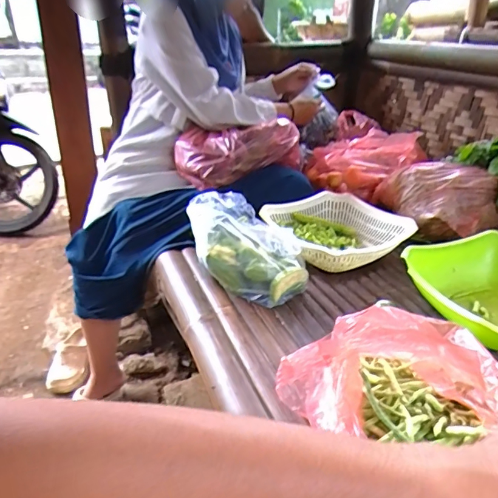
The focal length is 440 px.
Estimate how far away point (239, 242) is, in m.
0.825
